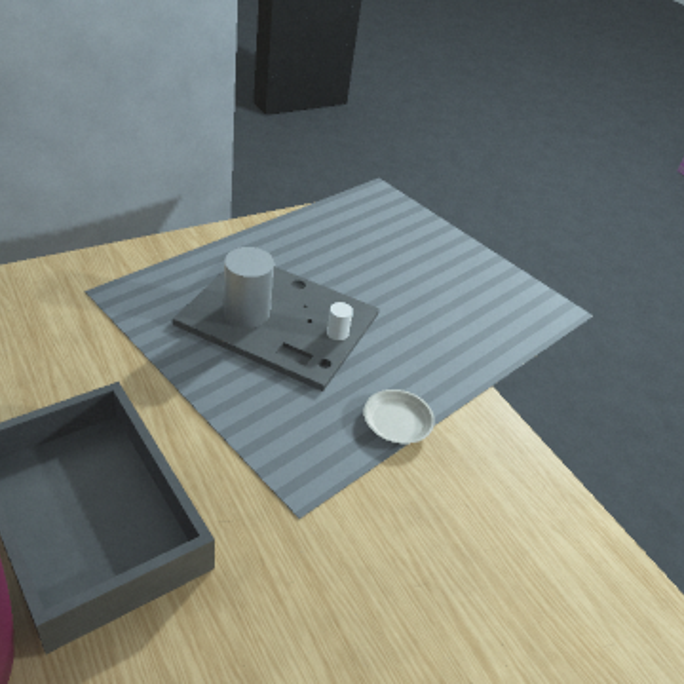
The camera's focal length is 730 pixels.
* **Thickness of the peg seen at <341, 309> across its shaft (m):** 0.023 m
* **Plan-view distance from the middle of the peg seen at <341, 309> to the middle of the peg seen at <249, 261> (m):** 0.098 m
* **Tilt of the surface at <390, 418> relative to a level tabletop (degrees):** 0°
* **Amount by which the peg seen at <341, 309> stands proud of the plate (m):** 0.032 m
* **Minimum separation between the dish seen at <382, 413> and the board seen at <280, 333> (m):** 0.044 m
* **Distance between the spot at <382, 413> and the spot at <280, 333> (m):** 0.139 m
